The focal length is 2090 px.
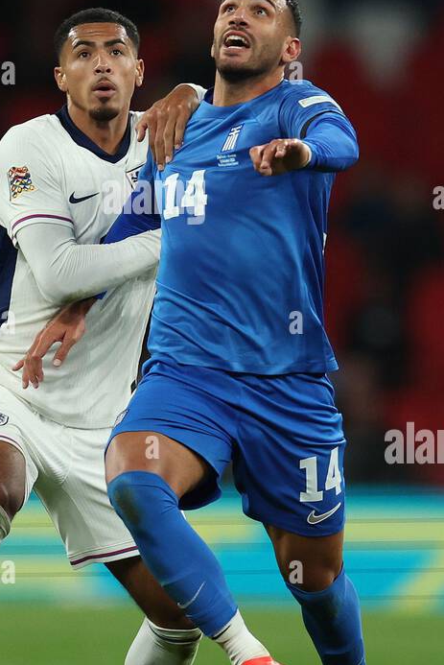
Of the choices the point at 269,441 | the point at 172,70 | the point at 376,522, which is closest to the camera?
the point at 269,441

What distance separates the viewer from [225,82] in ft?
21.4

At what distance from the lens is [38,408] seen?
6.93m

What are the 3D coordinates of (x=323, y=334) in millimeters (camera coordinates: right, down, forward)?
(308, 5, 6351)

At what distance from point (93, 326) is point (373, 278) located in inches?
366

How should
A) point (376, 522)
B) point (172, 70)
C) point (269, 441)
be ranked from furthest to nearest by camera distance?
point (172, 70), point (376, 522), point (269, 441)

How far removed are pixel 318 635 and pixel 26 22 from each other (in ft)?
37.2

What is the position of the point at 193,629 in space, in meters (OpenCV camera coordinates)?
(-0.09, 0.93, 6.62)

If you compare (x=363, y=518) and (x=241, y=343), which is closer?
(x=241, y=343)

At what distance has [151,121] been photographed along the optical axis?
6.62 meters

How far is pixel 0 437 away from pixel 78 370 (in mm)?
457

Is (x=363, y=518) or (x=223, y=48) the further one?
(x=363, y=518)

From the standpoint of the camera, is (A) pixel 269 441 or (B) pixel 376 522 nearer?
(A) pixel 269 441

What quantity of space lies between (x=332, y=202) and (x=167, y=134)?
9.96 meters

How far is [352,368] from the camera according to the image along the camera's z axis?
49.8ft

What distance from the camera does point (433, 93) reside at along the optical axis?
17702 millimetres

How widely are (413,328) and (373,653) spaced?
18.3 ft

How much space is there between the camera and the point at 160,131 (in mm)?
6582

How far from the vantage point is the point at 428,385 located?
15.8m

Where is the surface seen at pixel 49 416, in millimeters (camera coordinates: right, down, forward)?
(-573, 280, 6941)

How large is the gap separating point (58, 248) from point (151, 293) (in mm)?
543

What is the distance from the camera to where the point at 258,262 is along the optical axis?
629 centimetres

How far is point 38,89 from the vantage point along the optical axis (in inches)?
660
